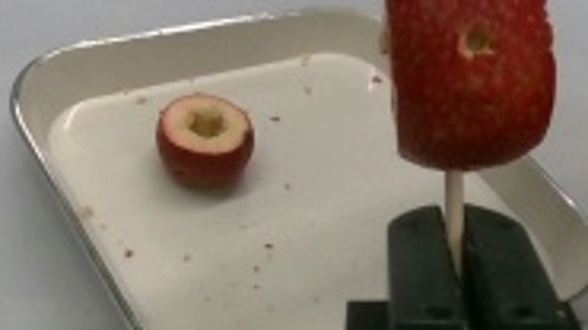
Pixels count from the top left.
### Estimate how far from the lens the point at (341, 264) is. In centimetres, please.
20.9

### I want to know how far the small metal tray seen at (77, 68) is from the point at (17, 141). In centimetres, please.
3.0

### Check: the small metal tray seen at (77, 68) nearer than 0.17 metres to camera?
No

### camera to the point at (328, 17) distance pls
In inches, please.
10.9

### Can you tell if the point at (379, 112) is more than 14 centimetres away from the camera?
Yes

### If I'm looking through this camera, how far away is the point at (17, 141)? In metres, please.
0.221

